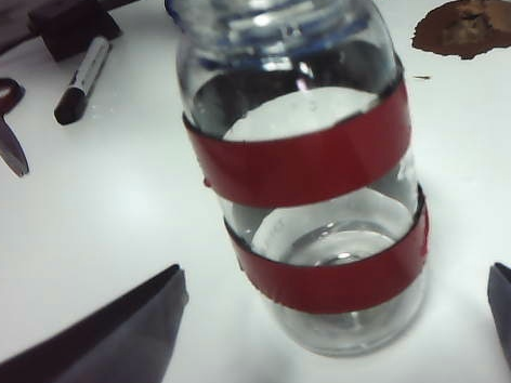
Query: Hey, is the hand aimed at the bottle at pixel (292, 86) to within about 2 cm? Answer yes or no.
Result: no
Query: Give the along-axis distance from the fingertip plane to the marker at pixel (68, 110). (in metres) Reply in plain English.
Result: The approach-axis offset between the TCP and the marker at pixel (68, 110) is 0.248 m.
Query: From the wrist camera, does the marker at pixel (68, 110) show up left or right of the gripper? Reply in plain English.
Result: From the hand's current position, the marker at pixel (68, 110) is to the left.
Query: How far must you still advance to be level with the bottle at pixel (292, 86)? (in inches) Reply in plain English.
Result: Looking down the gripper's axis, the fingertips are behind the bottle at pixel (292, 86) by 1.4 in.
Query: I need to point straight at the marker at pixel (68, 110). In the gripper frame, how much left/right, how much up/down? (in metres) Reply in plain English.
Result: The sideways and vertical offset from the gripper's axis to the marker at pixel (68, 110) is 0.179 m to the left and 0.080 m down.
